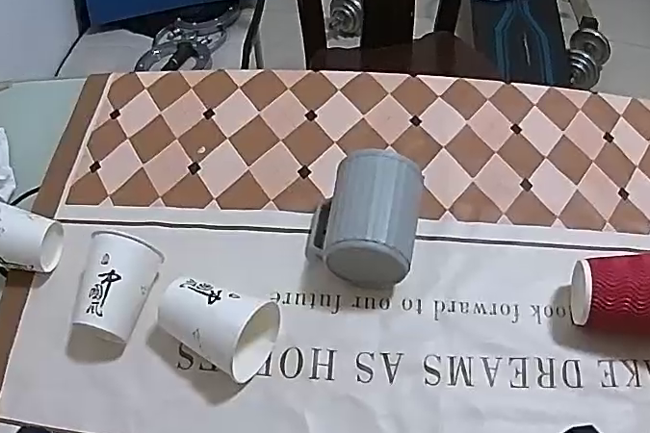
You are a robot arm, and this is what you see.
Check this for me: is the white paper cup at (216, 323) narrower than 40 mm? Answer yes or no.
Answer:
no
Using the red ribbed paper cup at (644, 292) as the anchor, say whether the white paper cup at (216, 323) is right or left of it in the image.
Answer:
left
Keeping the white paper cup at (216, 323) where it is, which way must the grey cup at (366, 227) be moved to reach it, right or left?
Answer:
left
In image coordinates, must the grey cup at (366, 227) move up or down to reach the white paper cup at (216, 323)?
Answer:
down
To bring the grey cup at (366, 227) over to the red ribbed paper cup at (644, 292), does the robot need to move it down or up in the image?
Answer:
down
